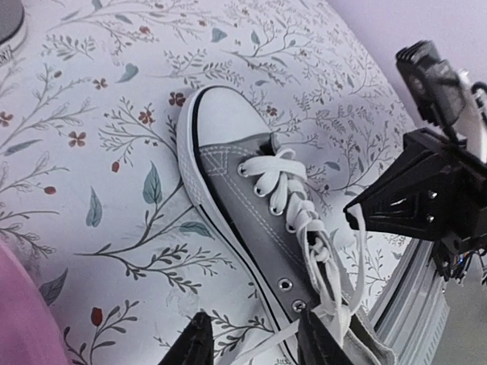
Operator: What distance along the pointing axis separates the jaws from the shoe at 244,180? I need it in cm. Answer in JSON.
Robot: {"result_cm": 9.6}
